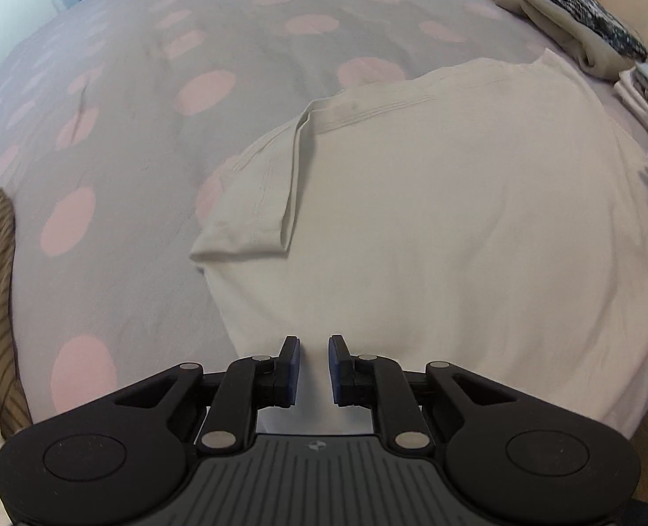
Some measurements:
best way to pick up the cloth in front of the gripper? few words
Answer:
pinch an edge, lift gently
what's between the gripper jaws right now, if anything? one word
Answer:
nothing
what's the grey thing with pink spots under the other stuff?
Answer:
It's a polka-dot bedsheet or cover spread over a bed.
what depth is the dotted bed near [138, 192] at
Answer in a sentence.
Answer:
The distance between the lens and the dotted bed near [138, 192] is 243 millimeters.
